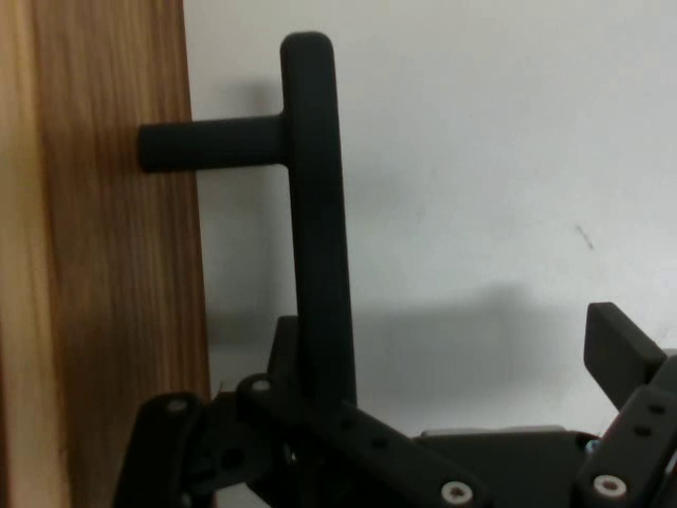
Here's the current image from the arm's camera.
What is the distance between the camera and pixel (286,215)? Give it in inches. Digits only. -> 9.3
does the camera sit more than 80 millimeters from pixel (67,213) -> Yes
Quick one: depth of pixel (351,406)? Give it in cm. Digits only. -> 12.0
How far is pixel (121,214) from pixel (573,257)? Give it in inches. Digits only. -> 6.0
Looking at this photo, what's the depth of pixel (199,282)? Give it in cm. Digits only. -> 23.1
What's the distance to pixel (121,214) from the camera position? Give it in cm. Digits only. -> 16.3
